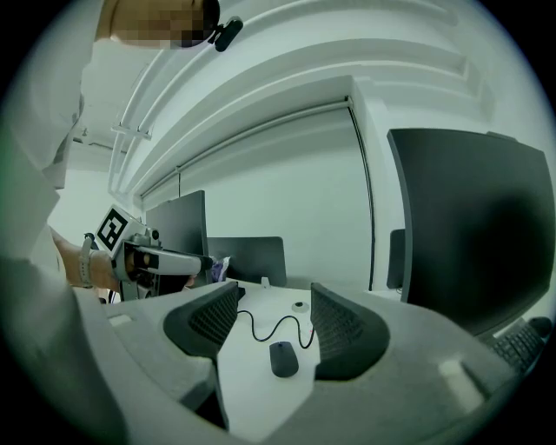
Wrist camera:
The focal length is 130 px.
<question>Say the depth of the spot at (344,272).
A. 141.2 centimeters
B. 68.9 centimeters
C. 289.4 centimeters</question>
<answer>B</answer>
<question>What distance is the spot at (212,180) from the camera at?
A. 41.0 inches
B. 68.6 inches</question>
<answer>A</answer>
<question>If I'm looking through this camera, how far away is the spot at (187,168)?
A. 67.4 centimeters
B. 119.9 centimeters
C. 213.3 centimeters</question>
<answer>B</answer>
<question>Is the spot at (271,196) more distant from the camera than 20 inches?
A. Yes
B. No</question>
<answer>A</answer>
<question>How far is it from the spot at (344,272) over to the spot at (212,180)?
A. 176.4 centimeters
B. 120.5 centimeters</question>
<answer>B</answer>
